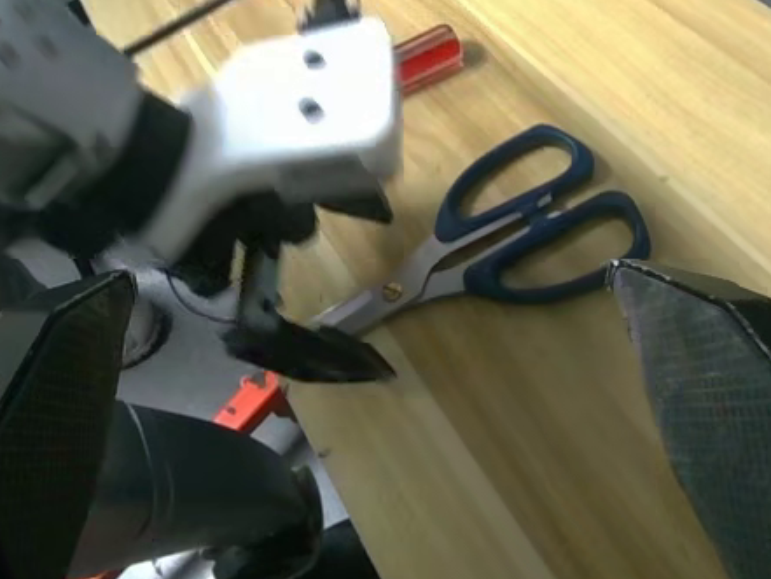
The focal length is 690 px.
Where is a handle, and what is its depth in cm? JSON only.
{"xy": [453, 223], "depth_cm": 31.4}
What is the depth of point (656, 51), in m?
0.327
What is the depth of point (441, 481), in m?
0.269
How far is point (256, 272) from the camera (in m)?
0.245
